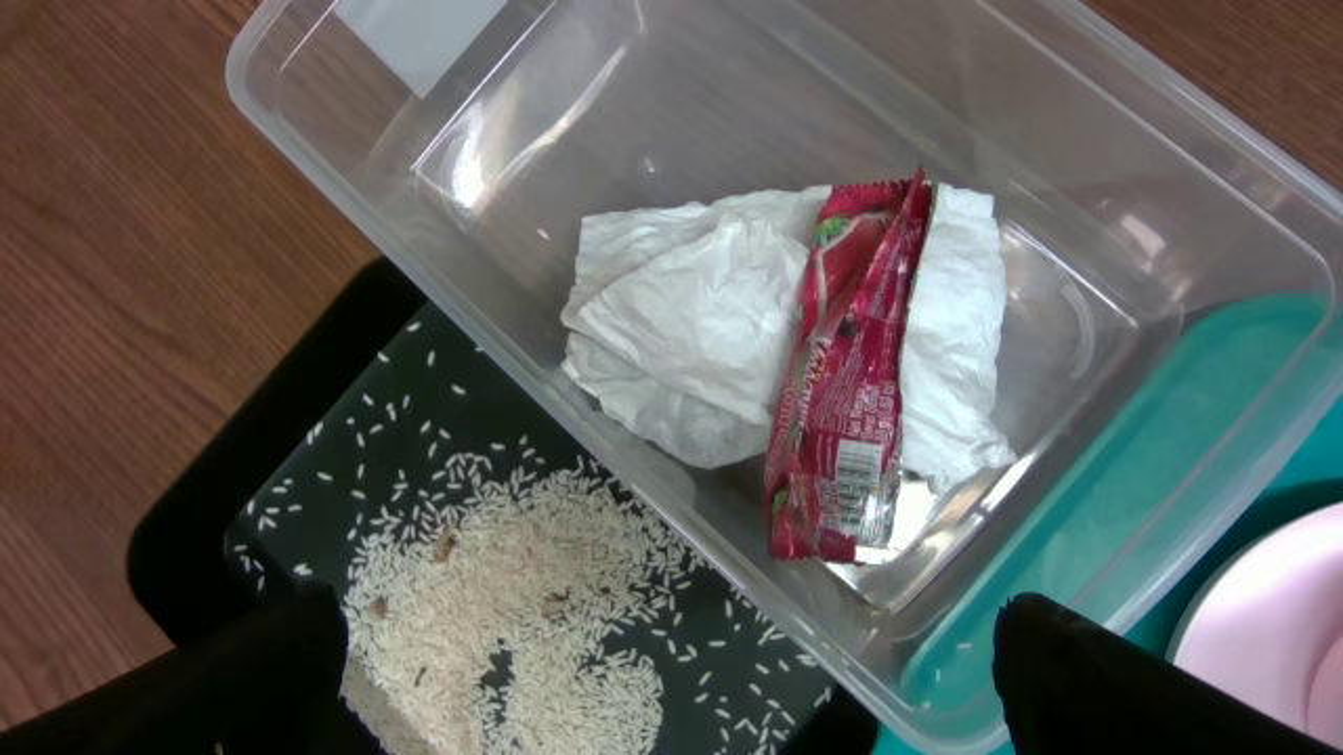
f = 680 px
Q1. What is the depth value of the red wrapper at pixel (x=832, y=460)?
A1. It's 23.9 centimetres away.

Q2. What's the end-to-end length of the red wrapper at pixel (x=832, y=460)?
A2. Probably 12.5 centimetres.

